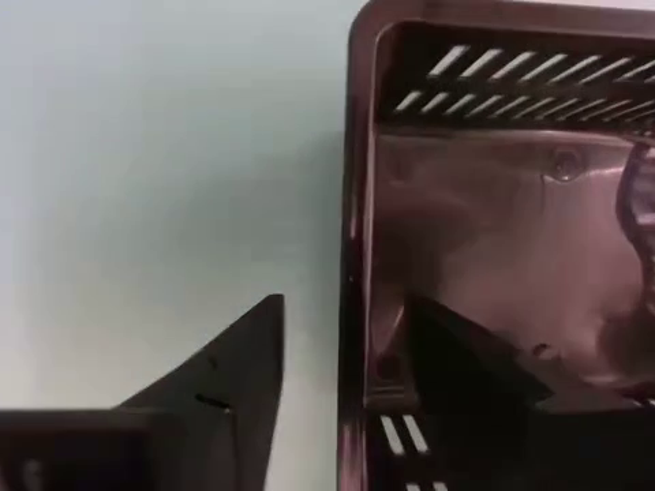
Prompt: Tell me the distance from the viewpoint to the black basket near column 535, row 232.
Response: Close to 5.4 inches.

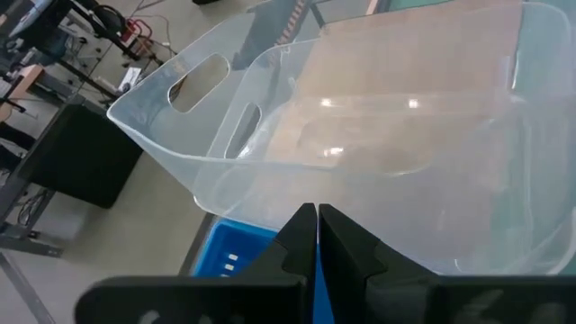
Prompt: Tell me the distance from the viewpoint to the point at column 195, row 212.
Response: Close to 66.4 inches.

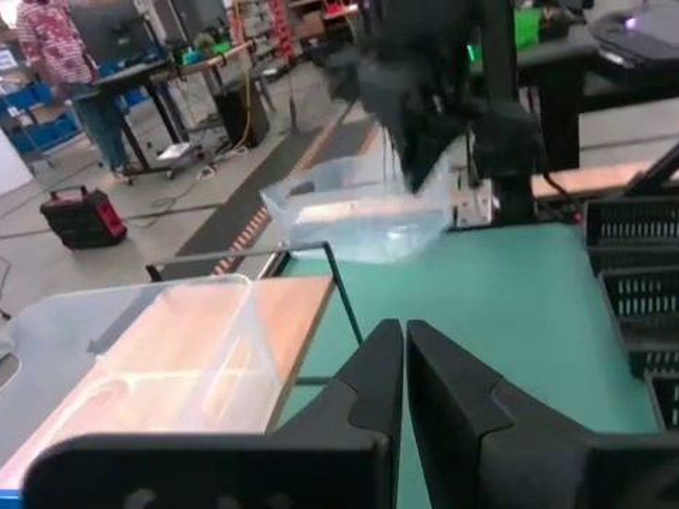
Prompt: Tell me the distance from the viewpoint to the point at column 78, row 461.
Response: Close to 1.4 inches.

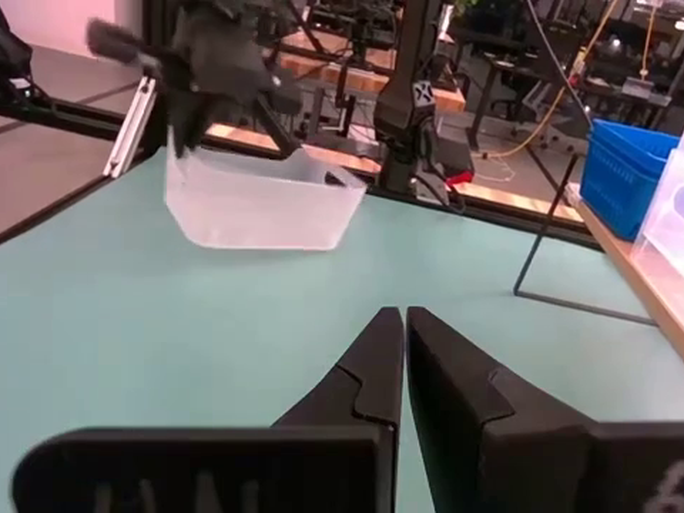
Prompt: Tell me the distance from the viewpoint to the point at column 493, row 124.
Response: Close to 143.2 inches.

